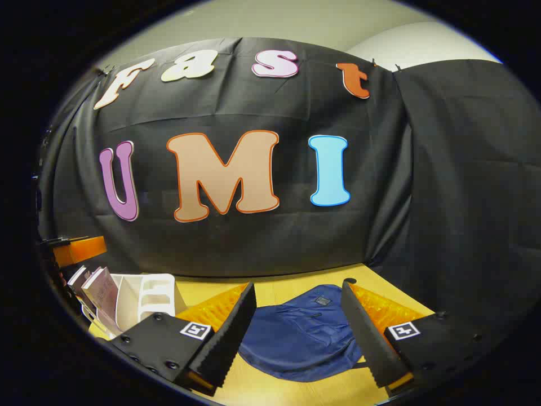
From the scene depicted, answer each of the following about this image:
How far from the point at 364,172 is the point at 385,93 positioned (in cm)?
56.3

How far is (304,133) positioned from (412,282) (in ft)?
3.47

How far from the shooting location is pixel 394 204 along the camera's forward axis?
0.71 m

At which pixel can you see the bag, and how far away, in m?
(301, 332), 0.329 m

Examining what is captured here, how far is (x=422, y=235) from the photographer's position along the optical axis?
2.196 feet

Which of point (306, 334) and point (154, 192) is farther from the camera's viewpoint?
point (154, 192)

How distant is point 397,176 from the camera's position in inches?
27.90

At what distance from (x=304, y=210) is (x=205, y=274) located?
18.74 inches

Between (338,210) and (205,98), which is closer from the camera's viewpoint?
(205,98)

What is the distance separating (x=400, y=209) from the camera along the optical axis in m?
0.73

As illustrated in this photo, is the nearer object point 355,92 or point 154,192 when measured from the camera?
point 154,192

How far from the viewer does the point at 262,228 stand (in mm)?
614

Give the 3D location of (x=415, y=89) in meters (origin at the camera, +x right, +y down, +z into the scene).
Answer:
(0.769, -0.766, 0.564)

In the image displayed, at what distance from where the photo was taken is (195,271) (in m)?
0.61

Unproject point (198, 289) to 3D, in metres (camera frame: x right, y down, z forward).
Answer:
(-0.288, 0.358, 0.568)

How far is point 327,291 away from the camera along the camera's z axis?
0.49m

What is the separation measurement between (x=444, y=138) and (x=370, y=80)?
51.3cm

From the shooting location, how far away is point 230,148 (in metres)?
0.54
